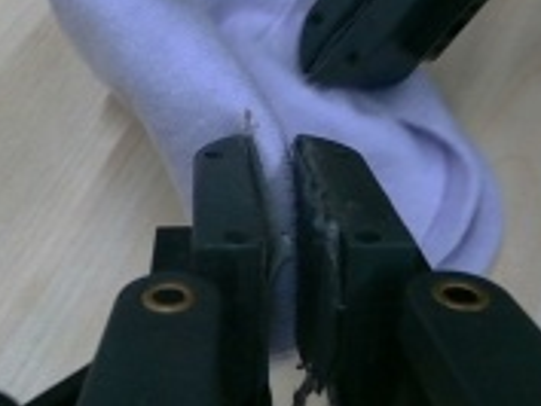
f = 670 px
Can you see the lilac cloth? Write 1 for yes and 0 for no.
1
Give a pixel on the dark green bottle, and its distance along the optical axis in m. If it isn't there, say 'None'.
None
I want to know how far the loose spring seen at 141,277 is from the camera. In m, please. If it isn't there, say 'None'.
None
